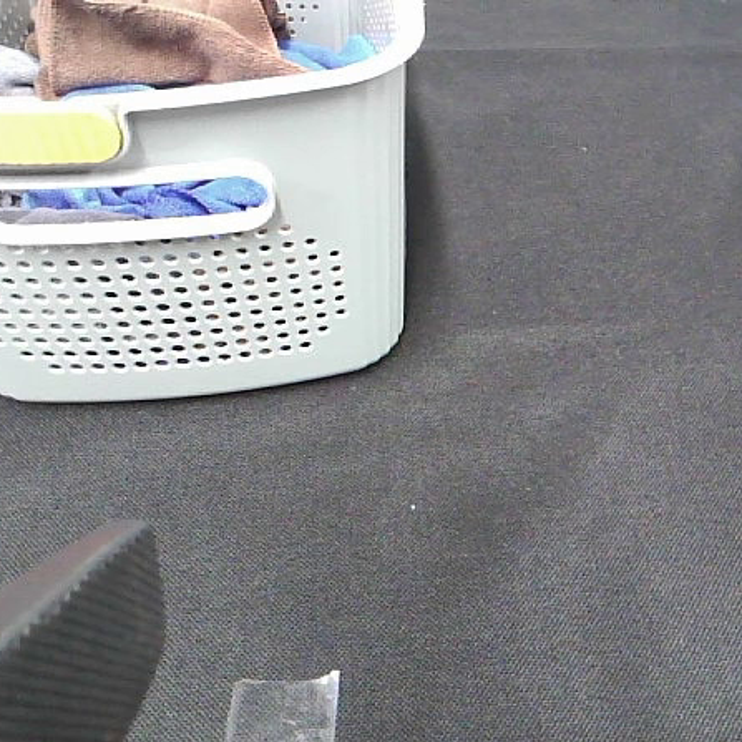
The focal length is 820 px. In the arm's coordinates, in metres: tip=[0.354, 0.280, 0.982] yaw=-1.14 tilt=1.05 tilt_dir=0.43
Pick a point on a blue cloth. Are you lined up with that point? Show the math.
Blue cloth: at (131, 200)
Where the gripper would land if lowered straight down: below the image
Offset right in the image ≈ -0.168 m
Offset up in the image ≈ 0.272 m
Image right, in the arm's axes = (cos(yaw), sin(yaw)) = (cos(-1.14), sin(-1.14)) = (0.418, -0.909)
Image up, in the arm's axes = (-sin(yaw), cos(yaw)) = (0.909, 0.418)
Move = offset right · image right + offset up · image up = -0.168 · (0.418, -0.909) + 0.272 · (0.909, 0.418) = (0.177, 0.266) m
New position = tip + move = (0.354, 0.280) + (0.177, 0.266) = (0.531, 0.546) m
Length of the move = √(0.177² + 0.266²) = 0.320 m
Lined up (within 0.02 m)? 0.320 ≥ 0.02, so no
